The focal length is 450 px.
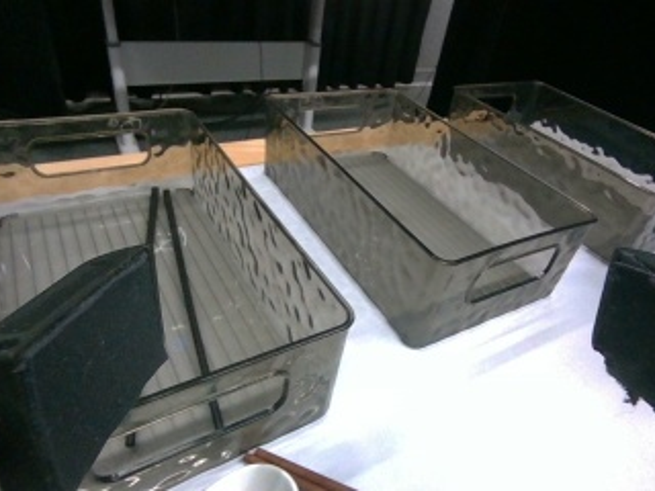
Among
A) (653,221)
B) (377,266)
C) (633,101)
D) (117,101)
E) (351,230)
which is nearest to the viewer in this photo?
(377,266)

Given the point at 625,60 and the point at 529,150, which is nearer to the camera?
the point at 529,150

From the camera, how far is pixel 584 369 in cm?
30.0

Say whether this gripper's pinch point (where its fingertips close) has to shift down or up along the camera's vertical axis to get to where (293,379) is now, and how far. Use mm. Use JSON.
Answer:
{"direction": "down", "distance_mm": 54}

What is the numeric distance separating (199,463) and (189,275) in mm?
147

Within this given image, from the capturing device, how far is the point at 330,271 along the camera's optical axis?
34.9 cm

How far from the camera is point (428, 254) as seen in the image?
0.25 meters

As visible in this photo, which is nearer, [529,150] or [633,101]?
[529,150]

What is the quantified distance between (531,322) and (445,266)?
12.8 centimetres

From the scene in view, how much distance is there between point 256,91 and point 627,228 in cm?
213.8

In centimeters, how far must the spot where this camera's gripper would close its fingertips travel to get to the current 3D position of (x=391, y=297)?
19.1

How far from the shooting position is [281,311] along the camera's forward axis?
0.28 meters

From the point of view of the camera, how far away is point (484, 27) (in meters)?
1.42

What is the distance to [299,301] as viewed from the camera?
0.840 ft

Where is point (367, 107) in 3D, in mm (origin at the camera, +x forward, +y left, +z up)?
(474, -43, 147)

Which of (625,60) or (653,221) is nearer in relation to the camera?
(653,221)

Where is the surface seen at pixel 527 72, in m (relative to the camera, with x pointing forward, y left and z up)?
(1.376, -0.626, 0.542)

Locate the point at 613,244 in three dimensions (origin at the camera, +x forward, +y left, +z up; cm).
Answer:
(39.7, -26.0, 0.1)

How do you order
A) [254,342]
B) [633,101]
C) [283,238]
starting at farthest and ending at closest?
1. [633,101]
2. [254,342]
3. [283,238]

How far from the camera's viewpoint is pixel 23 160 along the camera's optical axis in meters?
0.33

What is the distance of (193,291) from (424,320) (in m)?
0.16

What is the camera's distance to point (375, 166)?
494mm

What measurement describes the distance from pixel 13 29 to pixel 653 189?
5.370ft

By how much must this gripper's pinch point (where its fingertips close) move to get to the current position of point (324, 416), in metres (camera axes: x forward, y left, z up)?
(0.135, 0.013, -0.088)

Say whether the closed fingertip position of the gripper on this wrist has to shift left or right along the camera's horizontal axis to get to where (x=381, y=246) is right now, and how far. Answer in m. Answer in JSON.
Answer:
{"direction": "right", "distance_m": 0.024}

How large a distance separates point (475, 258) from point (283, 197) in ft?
0.70

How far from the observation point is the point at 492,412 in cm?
26.4
